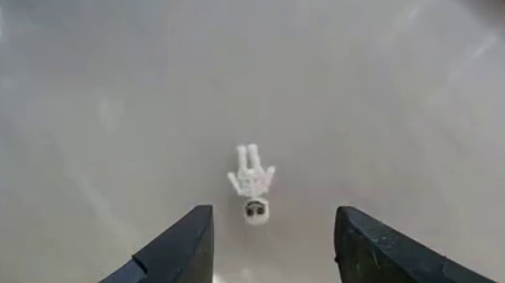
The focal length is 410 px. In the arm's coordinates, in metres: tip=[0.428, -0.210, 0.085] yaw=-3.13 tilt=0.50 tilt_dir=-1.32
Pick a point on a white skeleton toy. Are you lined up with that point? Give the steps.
White skeleton toy: at (252, 180)
Where the gripper would land: (291, 224)
Gap right in the image ≈ -0.017 m
Gap up in the image ≈ 0.020 m
Image right, in the arm's axes = (cos(yaw), sin(yaw)) = (cos(-3.13), sin(-3.13)) = (-1.000, -0.012)
Image up, in the arm's axes = (-sin(yaw), cos(yaw)) = (0.012, -1.000)
Move = gap right · image right + gap up · image up = -0.017 · (-1.000, -0.012) + 0.020 · (0.012, -1.000) = (0.017, -0.020) m
Target = tip + move = (0.428, -0.210) + (0.017, -0.020) = (0.445, -0.230) m
Length of the move = √(0.017² + (-0.020)²) = 0.026 m
Lined up (within 0.02 m)? 0.026 ≥ 0.02, so no
